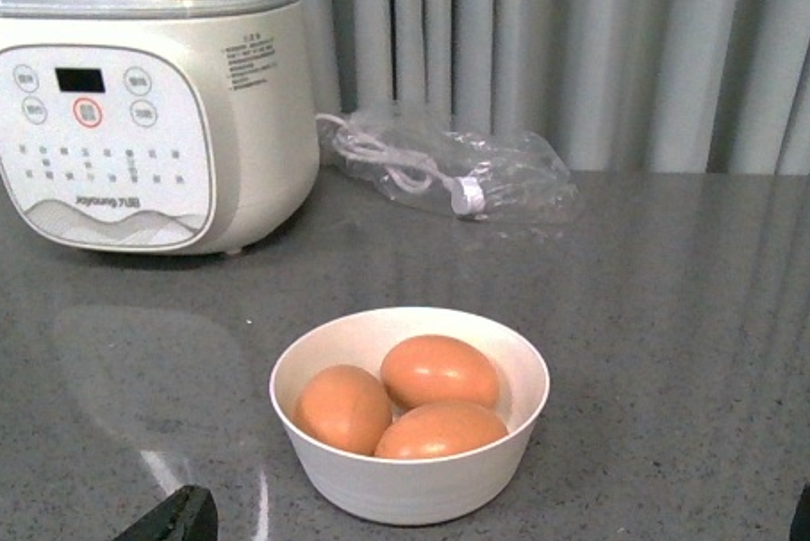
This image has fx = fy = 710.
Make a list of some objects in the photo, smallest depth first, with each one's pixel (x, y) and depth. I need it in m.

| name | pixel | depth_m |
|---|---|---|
| white bowl | [371, 490] | 0.272 |
| brown egg | [436, 429] | 0.276 |
| brown egg | [345, 407] | 0.291 |
| brown egg | [420, 370] | 0.321 |
| white power cord | [413, 172] | 0.614 |
| clear plastic bag | [411, 156] | 0.624 |

